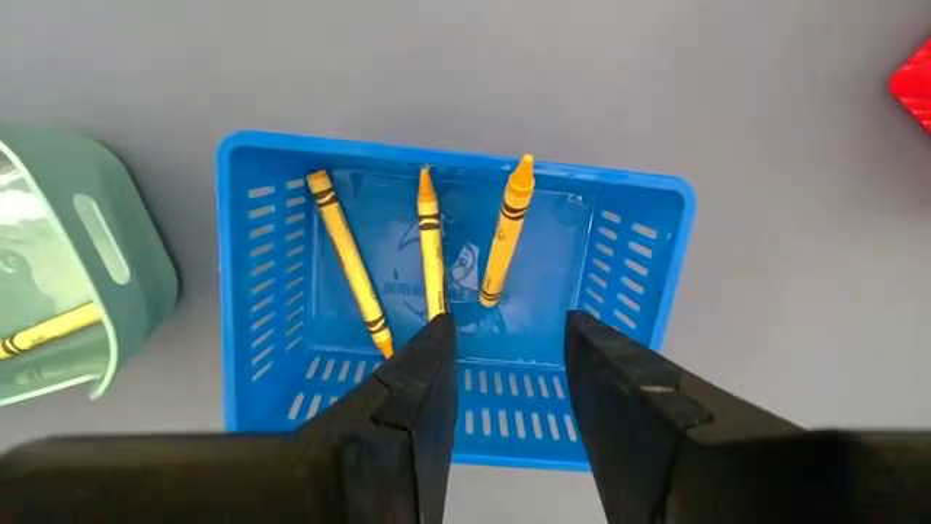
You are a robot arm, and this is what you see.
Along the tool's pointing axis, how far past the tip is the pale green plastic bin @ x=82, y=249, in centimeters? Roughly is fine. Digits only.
5
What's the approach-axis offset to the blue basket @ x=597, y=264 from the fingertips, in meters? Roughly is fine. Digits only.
0.09
